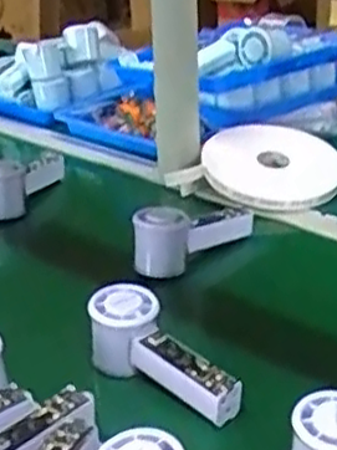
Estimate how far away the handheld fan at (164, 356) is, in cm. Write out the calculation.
Opposite edges: (86, 310), (242, 383)
Real size ≈ 13.9 cm
Apparent size = sqrt((242 - 86)^2 + (383 - 310)^2) = 172 px
Focal length ≈ 810 px
Depth = focal length * real size / apparent size = 810 * 13.9 / 172 = 65.5 cm
